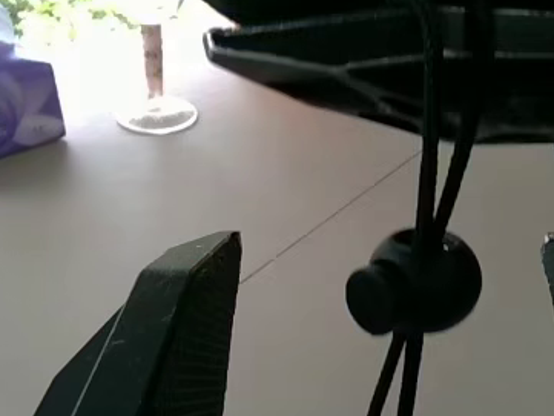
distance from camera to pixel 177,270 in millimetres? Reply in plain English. 82 millimetres, roughly.
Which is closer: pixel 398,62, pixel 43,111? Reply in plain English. Pixel 398,62 is nearer.
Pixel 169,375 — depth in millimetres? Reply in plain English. 67 millimetres, roughly.
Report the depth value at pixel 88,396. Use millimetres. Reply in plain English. Maybe 64 millimetres.
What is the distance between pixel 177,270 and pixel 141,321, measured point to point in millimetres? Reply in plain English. The distance is about 12 millimetres.
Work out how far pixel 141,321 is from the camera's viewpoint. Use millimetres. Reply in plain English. Approximately 71 millimetres.
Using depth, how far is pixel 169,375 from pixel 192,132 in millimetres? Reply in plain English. I'd say 437 millimetres.
